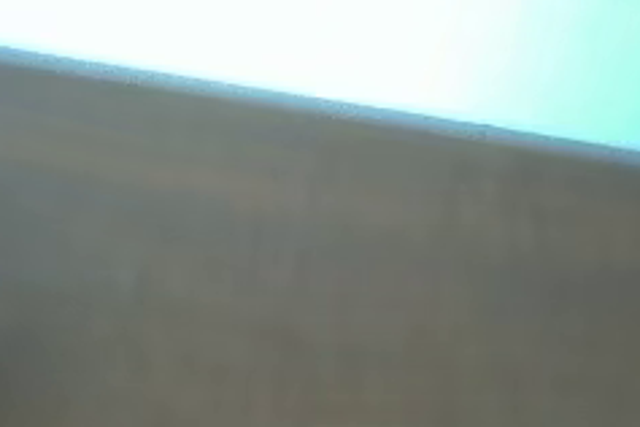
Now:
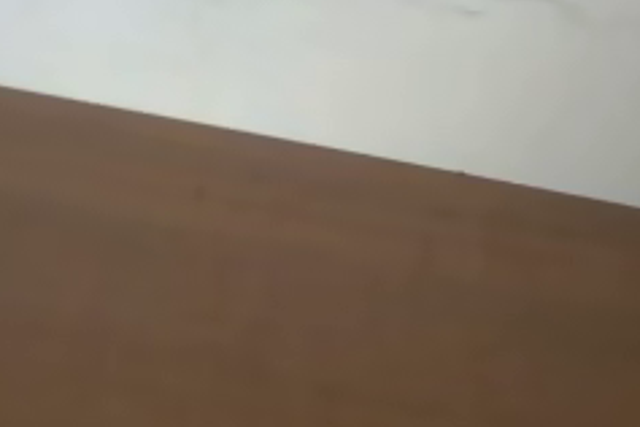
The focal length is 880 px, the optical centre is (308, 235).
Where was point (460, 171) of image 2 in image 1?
[486, 126]
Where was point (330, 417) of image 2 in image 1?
[362, 382]
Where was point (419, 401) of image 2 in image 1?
[442, 364]
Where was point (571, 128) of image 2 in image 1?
[593, 83]
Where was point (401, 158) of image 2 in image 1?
[429, 114]
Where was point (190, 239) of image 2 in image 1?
[232, 210]
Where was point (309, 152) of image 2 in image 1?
[341, 112]
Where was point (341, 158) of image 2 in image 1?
[372, 117]
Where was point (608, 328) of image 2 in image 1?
[621, 285]
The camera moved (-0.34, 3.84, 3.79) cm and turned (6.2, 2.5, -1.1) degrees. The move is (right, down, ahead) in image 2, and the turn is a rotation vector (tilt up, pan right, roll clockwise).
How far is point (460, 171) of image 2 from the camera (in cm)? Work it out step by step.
Same point in image 1: (486, 126)
Lens distortion: small
Without the rotation = (486, 126) rotated by (-6.2, -2.5, 1.1) degrees = (446, 225)
Disparity in y = 225 - 171 = 54 px
Pixels from centre = 225 - 235 = -10 px
Depth = (focal length * move down - pixels from centre * move ahead) / disparity = (880 * 3.84 - (-10) * 3.79) / 54 = (3379.2 - (-37.9)) / 54 = 3417.1 / 54 = 63.3 cm
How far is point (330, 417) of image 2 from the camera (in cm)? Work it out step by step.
Same point in image 1: (362, 382)
Lens distortion: small
Without the rotation = (362, 382) rotated by (-6.2, -2.5, 1.1) degrees = (321, 482)
Disparity in y = 482 - 417 = 65 px
Pixels from centre = 482 - 235 = 247 px
Depth = (focal length * move down - pixels from centre * move ahead) / disparity = (880 * 3.84 - 247 * 3.79) / 65 = (3379.2 - 936.13) / 65 = 2443.07 / 65 = 37.6 cm
